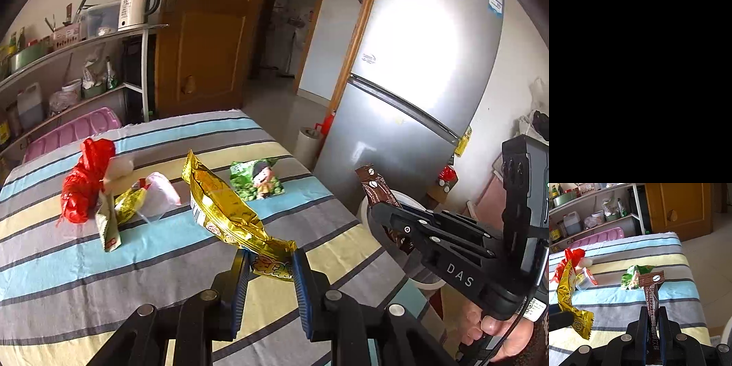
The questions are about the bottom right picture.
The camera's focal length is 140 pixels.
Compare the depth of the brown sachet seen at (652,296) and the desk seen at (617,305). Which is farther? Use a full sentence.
Looking at the brown sachet seen at (652,296) and the desk seen at (617,305), the one further back is the desk.
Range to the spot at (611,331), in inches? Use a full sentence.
The range from the camera to the spot at (611,331) is 7.9 in.
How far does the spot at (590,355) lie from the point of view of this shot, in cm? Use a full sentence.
The spot at (590,355) has a depth from the camera of 6.3 cm.
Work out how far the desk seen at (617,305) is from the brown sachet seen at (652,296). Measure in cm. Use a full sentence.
As the crow flies, the desk seen at (617,305) to the brown sachet seen at (652,296) is 14.1 cm.
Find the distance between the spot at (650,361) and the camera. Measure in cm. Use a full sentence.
The spot at (650,361) lies at roughly 9.0 cm from the camera.
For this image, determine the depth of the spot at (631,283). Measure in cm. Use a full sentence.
From the viewpoint of this photo, the spot at (631,283) is 24.9 cm away.
